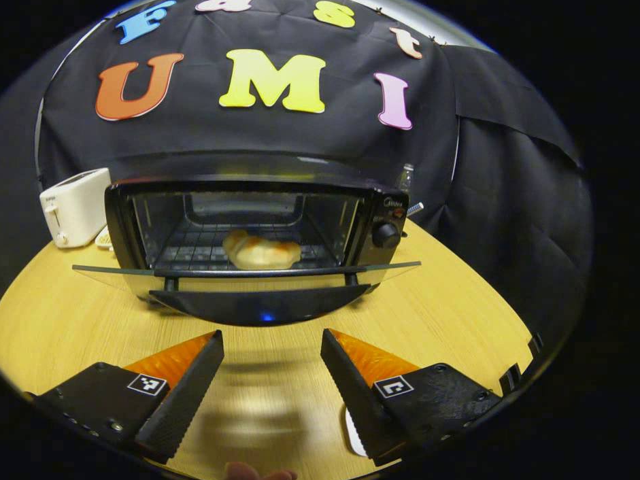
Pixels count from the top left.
<question>Find the depth of the table at pixel (444, 313). Report lengths in inches. Just the number.</question>
<answer>12.1</answer>
<question>For this image, is the camera closer to the point at (298, 96) or not, when compared with the point at (298, 174)? True or false?</question>
<answer>false</answer>
<question>Is the point at (196, 111) less than 30 inches away from where the picture was taken? True or false?</question>
<answer>true</answer>
<question>Let me know whether the point at (264, 242) is farther from the camera than 4 inches. True or false?</question>
<answer>true</answer>
<question>The point at (109, 304) closer than the point at (132, 362)? True or false?</question>
<answer>false</answer>
<question>Work out how far the point at (283, 255) is from the camera's viewpoint. Report lengths in inches. Just the number.</question>
<answer>9.4</answer>
<question>Please give distance of the point at (132, 362) from the point at (196, 111). Report lengths in inches. Just the number.</question>
<answer>26.2</answer>
